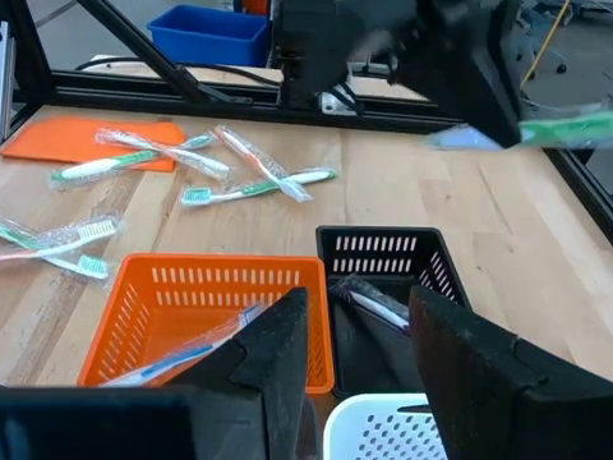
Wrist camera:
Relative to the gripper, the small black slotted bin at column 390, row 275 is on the right.
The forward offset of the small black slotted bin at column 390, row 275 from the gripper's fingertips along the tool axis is 26 cm.
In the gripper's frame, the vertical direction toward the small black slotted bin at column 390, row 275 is down.
